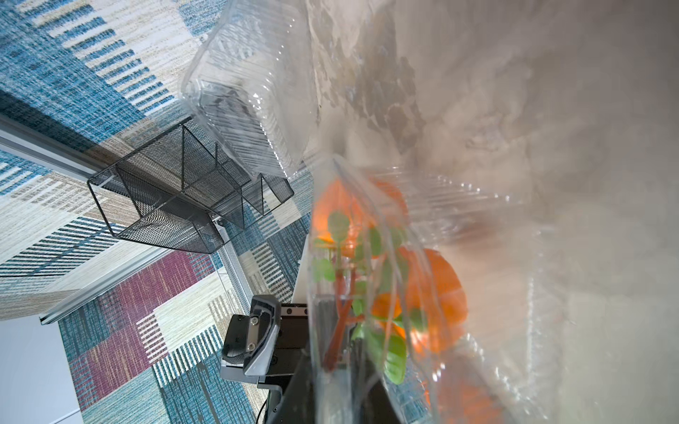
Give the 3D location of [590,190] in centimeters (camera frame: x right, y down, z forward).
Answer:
(9.0, -0.6, 8.4)

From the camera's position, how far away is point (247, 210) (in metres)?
0.848

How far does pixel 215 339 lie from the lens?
750mm

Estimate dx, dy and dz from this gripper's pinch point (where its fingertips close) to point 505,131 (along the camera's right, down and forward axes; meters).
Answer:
(0.072, -0.082, 0.006)

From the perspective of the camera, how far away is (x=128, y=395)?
713mm

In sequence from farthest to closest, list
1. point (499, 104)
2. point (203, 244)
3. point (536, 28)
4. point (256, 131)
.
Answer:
1. point (203, 244)
2. point (256, 131)
3. point (499, 104)
4. point (536, 28)

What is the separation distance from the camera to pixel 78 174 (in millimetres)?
404

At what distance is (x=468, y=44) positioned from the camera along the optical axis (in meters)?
0.096

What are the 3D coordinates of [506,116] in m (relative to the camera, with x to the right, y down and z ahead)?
(0.070, -0.036, 0.097)

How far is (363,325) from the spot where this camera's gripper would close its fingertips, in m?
0.025

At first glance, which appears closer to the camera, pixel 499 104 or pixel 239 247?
pixel 499 104

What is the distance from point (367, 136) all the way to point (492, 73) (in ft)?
0.463

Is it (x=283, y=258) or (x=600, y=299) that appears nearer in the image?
(x=600, y=299)

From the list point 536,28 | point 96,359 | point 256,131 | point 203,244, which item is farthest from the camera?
point 96,359

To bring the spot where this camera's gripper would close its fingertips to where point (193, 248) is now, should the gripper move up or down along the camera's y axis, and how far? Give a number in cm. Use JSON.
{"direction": "down", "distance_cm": 4.1}

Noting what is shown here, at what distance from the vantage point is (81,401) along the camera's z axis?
0.710 meters

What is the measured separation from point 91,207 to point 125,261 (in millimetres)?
327

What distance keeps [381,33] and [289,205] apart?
745mm

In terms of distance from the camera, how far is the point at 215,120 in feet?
0.676

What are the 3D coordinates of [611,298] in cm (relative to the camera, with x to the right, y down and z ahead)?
(11.2, 3.3, 9.7)

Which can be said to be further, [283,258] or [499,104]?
[283,258]

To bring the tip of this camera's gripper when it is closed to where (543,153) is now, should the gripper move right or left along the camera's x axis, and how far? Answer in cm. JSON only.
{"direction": "right", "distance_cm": 8.0}

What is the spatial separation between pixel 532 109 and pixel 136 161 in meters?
0.588

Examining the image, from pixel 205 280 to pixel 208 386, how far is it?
29.3cm

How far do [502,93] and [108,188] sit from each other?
2.032 feet

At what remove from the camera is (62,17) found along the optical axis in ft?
0.922

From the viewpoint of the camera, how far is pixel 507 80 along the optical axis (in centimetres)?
9.0
